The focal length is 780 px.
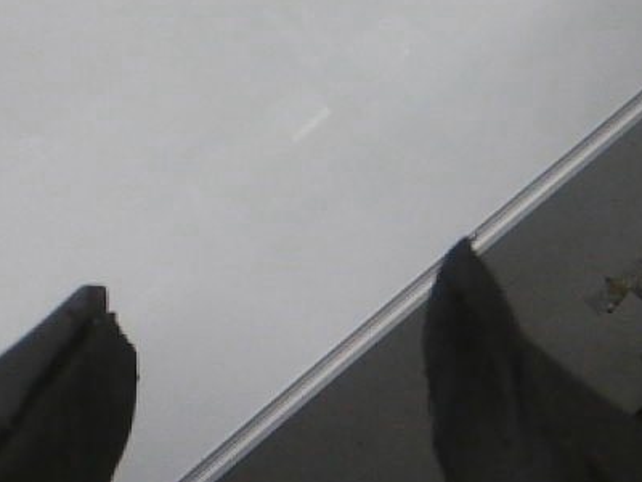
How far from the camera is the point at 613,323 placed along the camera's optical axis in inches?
43.64

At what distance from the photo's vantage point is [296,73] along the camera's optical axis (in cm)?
34.3

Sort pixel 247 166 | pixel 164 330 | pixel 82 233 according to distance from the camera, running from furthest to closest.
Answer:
pixel 164 330 → pixel 247 166 → pixel 82 233

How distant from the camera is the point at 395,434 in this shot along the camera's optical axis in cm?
110.5

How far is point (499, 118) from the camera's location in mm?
418

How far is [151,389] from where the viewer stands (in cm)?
39.2

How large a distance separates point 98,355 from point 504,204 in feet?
1.234

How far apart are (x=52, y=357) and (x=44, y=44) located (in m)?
0.222

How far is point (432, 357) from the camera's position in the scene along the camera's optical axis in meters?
0.120

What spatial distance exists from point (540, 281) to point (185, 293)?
84.7 centimetres

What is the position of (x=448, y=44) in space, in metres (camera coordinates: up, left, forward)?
(0.095, -0.062, 0.377)

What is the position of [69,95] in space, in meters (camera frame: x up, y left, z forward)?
(0.056, 0.098, 0.299)

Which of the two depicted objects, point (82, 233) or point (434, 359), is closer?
point (434, 359)

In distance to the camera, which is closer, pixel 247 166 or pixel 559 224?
pixel 247 166

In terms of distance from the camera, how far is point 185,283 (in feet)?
1.214

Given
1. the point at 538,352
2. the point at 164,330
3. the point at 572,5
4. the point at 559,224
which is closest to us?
the point at 538,352

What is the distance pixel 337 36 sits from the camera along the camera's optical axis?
1.130 feet

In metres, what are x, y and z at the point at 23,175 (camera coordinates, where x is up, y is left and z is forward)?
(0.025, 0.118, 0.305)

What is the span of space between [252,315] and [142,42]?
15.6cm

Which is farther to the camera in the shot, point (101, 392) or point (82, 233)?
point (82, 233)

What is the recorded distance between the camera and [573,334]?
3.645ft

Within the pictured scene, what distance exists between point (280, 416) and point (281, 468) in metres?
0.705

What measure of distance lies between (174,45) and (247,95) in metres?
0.042
